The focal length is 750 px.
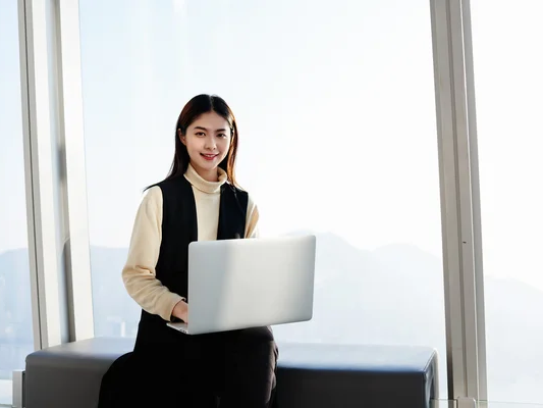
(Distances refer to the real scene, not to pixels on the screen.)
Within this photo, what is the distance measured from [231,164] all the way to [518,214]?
2.98 feet

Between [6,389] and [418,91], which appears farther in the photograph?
[6,389]

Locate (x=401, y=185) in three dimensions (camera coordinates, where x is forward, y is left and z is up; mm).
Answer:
(2518, -438, 63)

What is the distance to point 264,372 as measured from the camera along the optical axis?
2026 mm

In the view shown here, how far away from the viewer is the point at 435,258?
2.49 m

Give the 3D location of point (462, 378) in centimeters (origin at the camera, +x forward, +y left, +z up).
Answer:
(232, -59, -54)

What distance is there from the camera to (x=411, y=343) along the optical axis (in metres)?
2.54

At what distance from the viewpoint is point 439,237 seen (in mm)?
2474

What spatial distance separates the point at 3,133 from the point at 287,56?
1.21m

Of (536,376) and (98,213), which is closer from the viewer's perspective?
(536,376)

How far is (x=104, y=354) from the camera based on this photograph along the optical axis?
8.09 ft

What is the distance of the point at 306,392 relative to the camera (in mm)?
2193

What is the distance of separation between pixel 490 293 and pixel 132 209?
140 centimetres

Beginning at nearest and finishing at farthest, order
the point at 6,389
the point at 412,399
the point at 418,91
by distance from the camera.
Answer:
1. the point at 412,399
2. the point at 418,91
3. the point at 6,389

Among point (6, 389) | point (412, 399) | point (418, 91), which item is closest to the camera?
point (412, 399)

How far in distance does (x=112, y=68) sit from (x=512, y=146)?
1.56m

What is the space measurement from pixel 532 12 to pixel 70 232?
6.03 feet

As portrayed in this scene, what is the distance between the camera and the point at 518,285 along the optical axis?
2.34m

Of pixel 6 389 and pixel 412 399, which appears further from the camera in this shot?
pixel 6 389

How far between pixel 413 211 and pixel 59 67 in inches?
58.2

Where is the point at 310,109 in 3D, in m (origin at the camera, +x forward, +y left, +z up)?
(2.67, -0.14, 0.34)

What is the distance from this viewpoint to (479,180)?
2.35 metres

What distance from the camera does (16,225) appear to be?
3.02m
